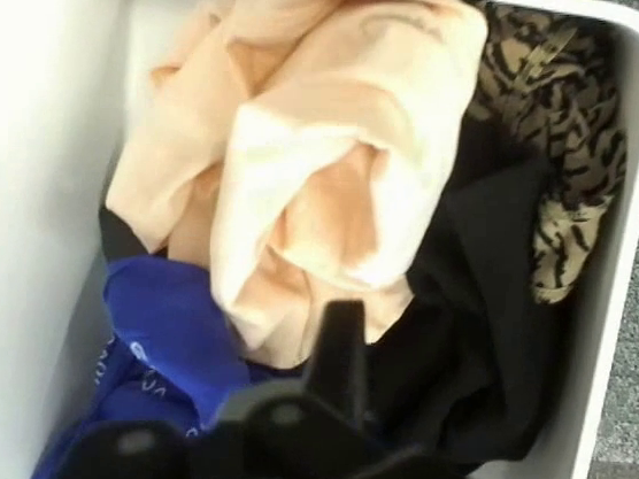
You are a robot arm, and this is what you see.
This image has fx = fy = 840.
| straight-line distance the black cloth at <487, 300> to the patterned cloth at <556, 105> (meters) | 0.09 |
| the black cloth at <487, 300> range from camera (meters) | 0.37 |
| nearer the camera, pixel <607, 254> or pixel <345, 440> | pixel <345, 440> |
| dist pixel <633, 22> to pixel <252, 66> (meters) | 0.17 |
| depth reading for the patterned cloth at <556, 105> (meters) | 0.35 |
| farthest of pixel <252, 66> and pixel <633, 22> | pixel <252, 66> |
| farther target (pixel <137, 462>, pixel <577, 115>) | pixel <577, 115> |
| pixel <308, 186> distance from viewpoint (meters) | 0.35 |
